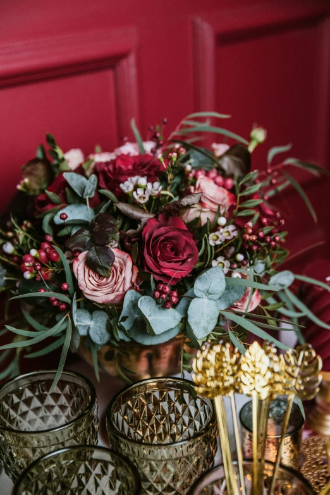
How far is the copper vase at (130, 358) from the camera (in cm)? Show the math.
Edge pixels: (78, 354), (181, 352)
Actual size: about 12.1 cm
Size in the image = sqrt((181 - 78)^2 + (354 - 352)^2) = 103 px
Focal length: about 490 px
Distance = focal length * actual size / size in the image = 490 * 12.1 / 103 = 57.6 cm
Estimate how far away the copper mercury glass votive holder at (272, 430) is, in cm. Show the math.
Edge pixels: (283, 396), (283, 464)
Actual size: about 7.6 cm
Size in the image = 464 - 396 = 68 px
Distance = focal length * actual size / size in the image = 490 * 7.6 / 68 = 54.8 cm
